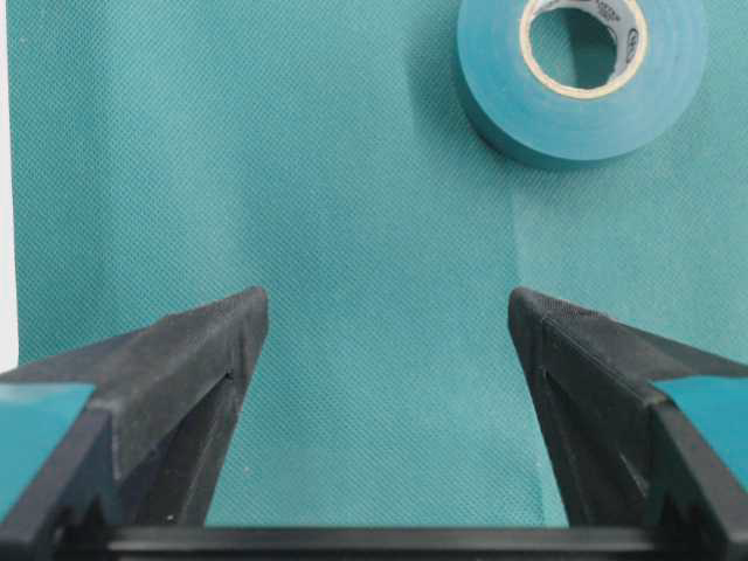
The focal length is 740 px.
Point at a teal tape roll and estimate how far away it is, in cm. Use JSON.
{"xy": [544, 123], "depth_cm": 20.9}
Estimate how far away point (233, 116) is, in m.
0.228
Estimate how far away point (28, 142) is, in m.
0.227
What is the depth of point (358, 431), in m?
0.222
